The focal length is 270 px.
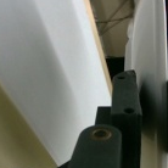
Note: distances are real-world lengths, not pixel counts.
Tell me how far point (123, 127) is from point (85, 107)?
324mm

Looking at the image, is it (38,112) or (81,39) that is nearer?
(38,112)

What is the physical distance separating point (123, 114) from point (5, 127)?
0.139 metres

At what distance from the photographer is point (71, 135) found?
1.102 feet

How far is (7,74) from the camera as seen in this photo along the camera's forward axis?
20.6cm

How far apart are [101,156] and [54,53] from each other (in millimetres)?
237

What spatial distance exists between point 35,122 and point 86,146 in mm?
191

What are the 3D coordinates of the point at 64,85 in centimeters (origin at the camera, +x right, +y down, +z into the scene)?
(-2.2, 0.2, 31.5)

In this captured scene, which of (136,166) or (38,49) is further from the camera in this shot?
(38,49)

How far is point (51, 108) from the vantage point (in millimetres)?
283

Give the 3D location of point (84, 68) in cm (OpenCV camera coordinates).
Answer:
(0.2, -2.3, 39.8)

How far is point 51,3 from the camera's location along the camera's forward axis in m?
0.283

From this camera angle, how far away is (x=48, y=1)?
274 mm

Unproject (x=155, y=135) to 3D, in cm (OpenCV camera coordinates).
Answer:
(2.4, 1.8, 8.9)

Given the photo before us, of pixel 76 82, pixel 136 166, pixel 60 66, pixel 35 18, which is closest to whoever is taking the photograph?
pixel 136 166

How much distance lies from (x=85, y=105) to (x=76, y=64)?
71 millimetres

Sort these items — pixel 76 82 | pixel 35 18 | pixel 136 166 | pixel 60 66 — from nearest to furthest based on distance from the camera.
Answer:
pixel 136 166 → pixel 35 18 → pixel 60 66 → pixel 76 82

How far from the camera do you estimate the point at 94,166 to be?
0.057 m

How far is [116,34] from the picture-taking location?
5.340 feet

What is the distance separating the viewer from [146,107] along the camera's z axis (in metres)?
0.095

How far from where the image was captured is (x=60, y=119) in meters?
0.304

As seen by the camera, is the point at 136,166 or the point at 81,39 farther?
the point at 81,39
